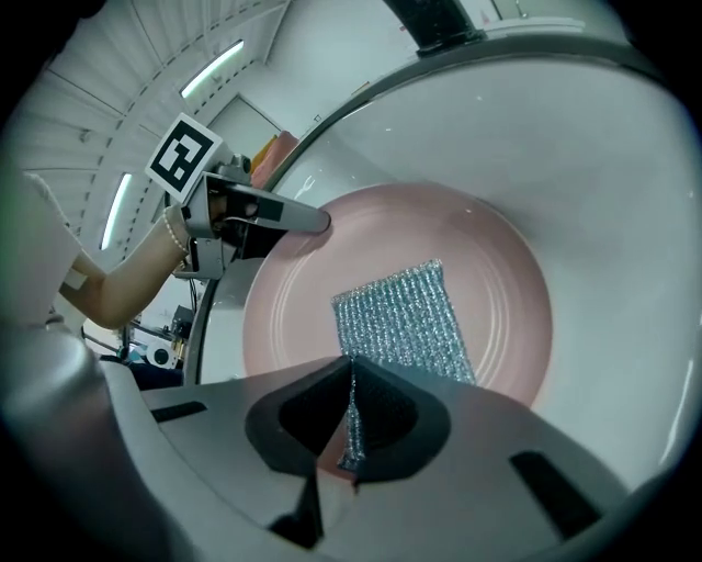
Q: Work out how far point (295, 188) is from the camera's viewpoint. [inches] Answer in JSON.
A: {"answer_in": 9.0}
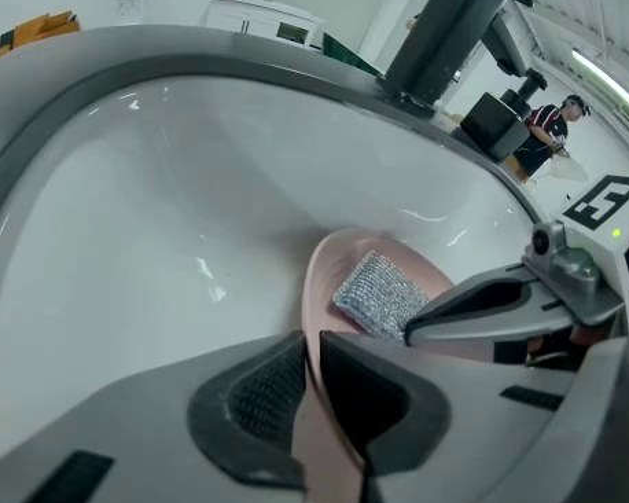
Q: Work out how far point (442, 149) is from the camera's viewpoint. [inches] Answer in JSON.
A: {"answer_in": 6.6}
